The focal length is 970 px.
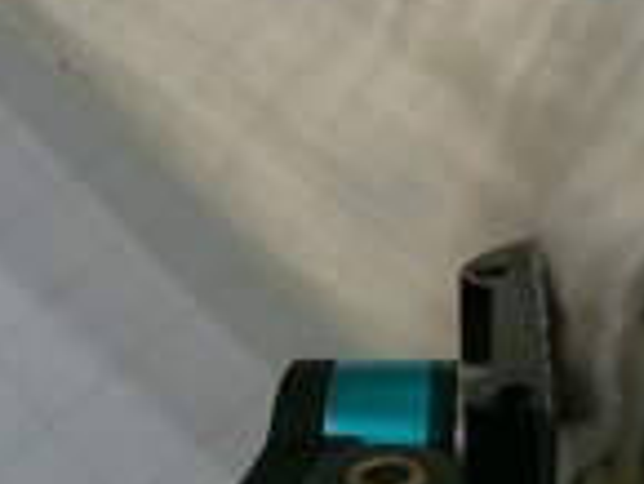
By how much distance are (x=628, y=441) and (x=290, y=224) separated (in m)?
0.050

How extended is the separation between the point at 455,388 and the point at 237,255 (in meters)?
0.082

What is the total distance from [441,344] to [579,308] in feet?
0.052

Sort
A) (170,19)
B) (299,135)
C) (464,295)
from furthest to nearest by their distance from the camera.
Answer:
(170,19), (299,135), (464,295)

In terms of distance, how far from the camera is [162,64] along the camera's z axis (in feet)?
0.482

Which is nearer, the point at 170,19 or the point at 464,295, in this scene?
the point at 464,295

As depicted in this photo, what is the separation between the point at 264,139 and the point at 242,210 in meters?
0.010

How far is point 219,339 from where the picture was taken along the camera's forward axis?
150 mm

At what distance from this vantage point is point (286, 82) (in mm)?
134

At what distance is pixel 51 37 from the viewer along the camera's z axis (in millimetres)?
169

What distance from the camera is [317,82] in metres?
0.132

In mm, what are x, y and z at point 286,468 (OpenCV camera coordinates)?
(-3, 18, 78)

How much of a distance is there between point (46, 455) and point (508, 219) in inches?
3.11

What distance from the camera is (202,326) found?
0.152m

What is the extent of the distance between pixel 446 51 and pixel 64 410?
3.03 inches

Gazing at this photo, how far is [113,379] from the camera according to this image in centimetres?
15.1

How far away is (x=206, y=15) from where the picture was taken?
149mm

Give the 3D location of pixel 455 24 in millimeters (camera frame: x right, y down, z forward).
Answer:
(18, -29, 130)

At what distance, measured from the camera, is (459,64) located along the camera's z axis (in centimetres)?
12.5

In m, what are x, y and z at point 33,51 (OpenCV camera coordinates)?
(-0.054, -0.036, 0.200)

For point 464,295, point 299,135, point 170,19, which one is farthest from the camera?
point 170,19
